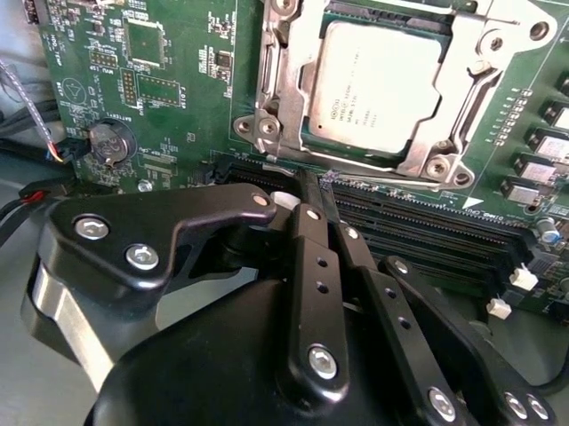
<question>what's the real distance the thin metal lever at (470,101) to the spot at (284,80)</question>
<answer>About 7 cm.</answer>
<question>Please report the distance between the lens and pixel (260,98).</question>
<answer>About 14 cm.</answer>
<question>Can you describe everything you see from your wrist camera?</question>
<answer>I see a green motherboard with a processor held in a metal socket frame, and long black memory slots beside it. My black, jointed fingers reach over the slots from the bottom of the view. There's also a round coin-type battery and some cables on the left.</answer>
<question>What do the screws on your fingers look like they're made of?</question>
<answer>They look like they're made of shiny, silver-coloured metal.</answer>
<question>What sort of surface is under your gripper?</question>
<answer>My gripper is over a green computer circuit board that sits on a grey surface.</answer>
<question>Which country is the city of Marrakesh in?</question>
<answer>Morocco</answer>
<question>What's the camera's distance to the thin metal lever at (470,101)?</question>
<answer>About 12 cm.</answer>
